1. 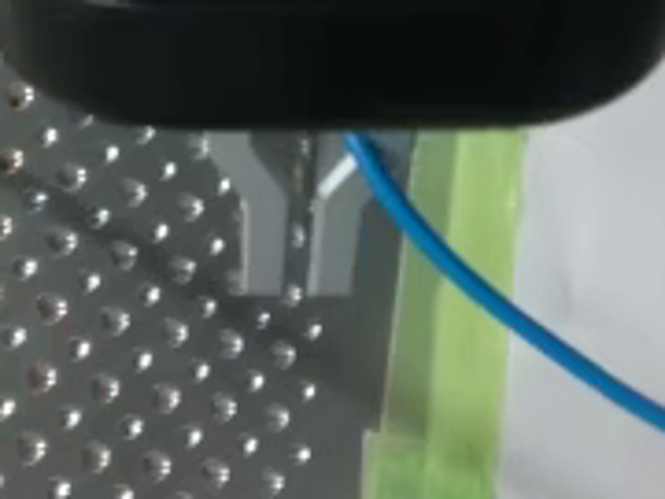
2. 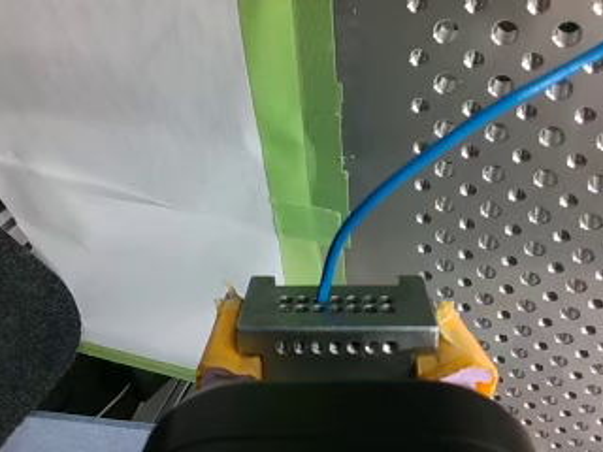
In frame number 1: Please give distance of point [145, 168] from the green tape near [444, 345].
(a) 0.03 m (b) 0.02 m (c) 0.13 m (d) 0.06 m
c
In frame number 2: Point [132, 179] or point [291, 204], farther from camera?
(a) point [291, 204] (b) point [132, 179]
b
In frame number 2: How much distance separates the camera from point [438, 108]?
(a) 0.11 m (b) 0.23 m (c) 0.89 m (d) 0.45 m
b
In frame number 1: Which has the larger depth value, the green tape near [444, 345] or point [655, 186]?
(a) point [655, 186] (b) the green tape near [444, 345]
a
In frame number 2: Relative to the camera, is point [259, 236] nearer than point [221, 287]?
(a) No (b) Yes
b
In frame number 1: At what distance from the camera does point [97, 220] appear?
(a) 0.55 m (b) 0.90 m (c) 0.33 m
c
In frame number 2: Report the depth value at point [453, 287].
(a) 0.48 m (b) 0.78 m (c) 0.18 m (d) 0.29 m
d
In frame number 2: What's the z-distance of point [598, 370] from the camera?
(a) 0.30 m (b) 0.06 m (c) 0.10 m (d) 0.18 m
a
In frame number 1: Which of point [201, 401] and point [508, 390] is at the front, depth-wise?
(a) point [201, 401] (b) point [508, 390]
a
